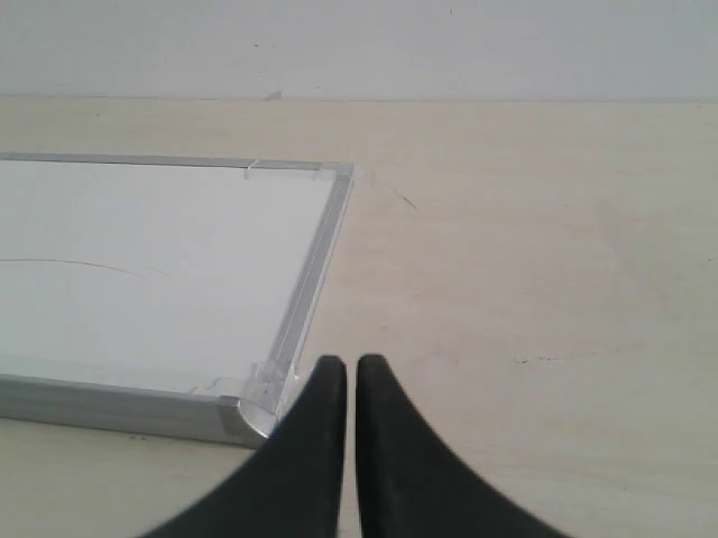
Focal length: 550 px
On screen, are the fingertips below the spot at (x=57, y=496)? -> no
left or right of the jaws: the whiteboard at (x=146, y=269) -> left
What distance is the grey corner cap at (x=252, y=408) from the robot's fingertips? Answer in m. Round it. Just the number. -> 0.19
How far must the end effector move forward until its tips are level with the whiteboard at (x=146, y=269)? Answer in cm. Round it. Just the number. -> 29
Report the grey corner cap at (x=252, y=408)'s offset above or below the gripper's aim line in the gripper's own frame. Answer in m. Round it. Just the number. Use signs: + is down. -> 0.11
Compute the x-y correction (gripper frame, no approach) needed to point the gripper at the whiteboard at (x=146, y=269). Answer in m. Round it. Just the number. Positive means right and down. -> -0.16, 0.09
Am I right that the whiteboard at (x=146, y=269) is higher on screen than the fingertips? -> yes
